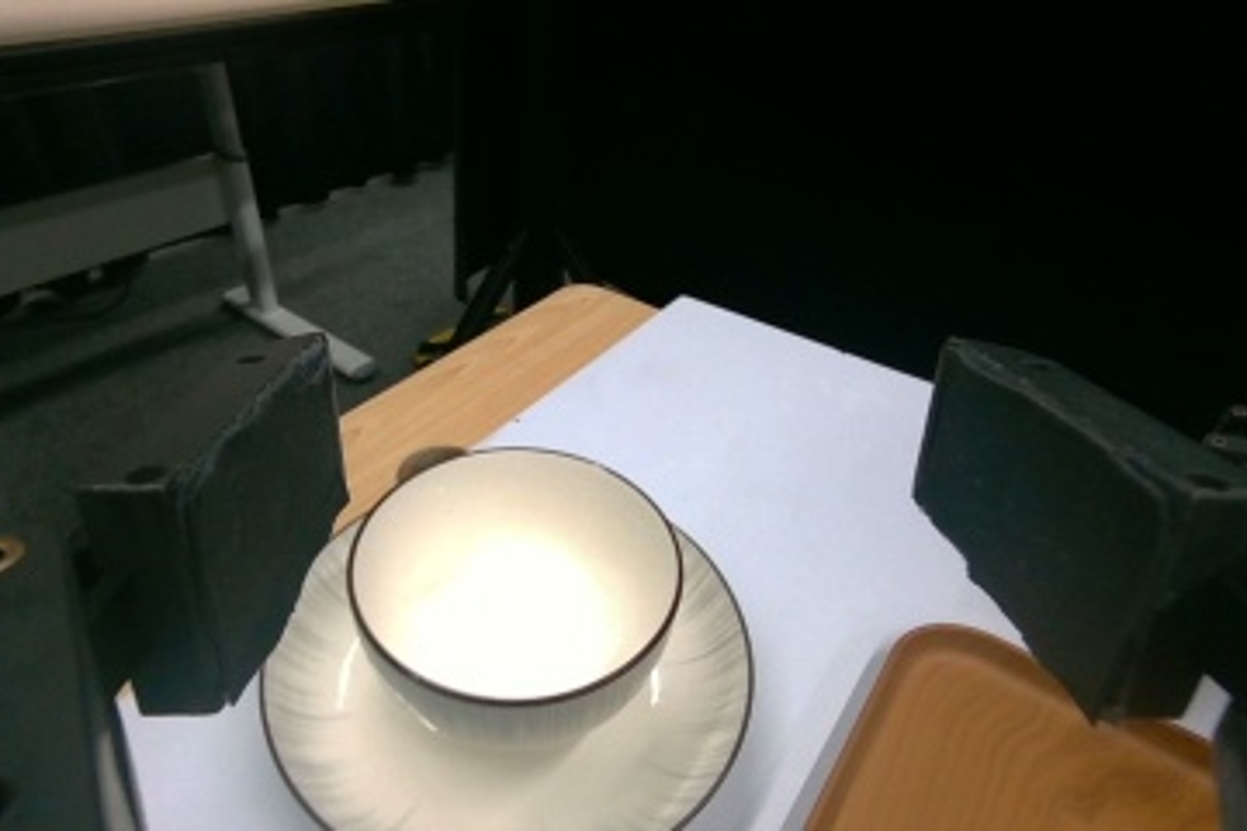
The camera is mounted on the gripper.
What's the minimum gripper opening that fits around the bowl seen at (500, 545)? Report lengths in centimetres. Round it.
11
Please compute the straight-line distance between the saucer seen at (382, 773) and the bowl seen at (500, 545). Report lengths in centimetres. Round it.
9
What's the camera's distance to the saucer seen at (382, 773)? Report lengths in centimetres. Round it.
26
